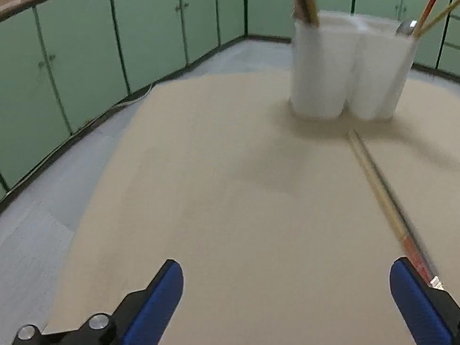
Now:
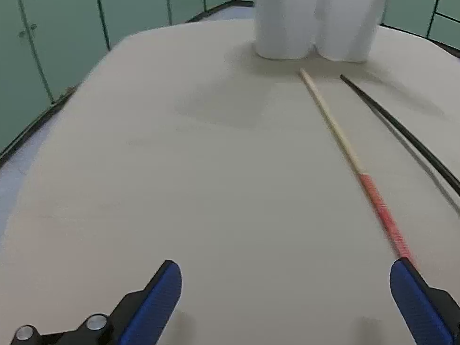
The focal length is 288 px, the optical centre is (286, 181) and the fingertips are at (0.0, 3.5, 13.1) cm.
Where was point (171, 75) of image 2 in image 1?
[215, 135]
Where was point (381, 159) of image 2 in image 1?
[413, 220]
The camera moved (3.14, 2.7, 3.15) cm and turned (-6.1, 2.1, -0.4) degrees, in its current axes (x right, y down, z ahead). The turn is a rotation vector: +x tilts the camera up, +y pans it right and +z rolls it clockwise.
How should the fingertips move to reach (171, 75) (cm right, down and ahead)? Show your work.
Match in image 1: (215, 135)
Lens distortion: too large to triangulate
Depth ≈ 28.1 cm
Right of the camera ≈ -12.5 cm
Down from the camera ≈ -11.5 cm
Offset = (right, down, depth) - fingertips = (-12.5, -11.5, 28.1) - (0.0, 3.5, 13.1) = (-12.5, -15.0, 15.0) cm
Between the fingers? no
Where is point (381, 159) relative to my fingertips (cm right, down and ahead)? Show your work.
Match in image 1: (413, 220)
Lens distortion: too large to triangulate
Depth ≈ 21.3 cm
Right of the camera ≈ 7.4 cm
Down from the camera ≈ -1.7 cm
Offset = (right, down, depth) - fingertips = (7.4, -1.7, 21.3) - (0.0, 3.5, 13.1) = (7.4, -5.2, 8.2) cm
Between the fingers? no
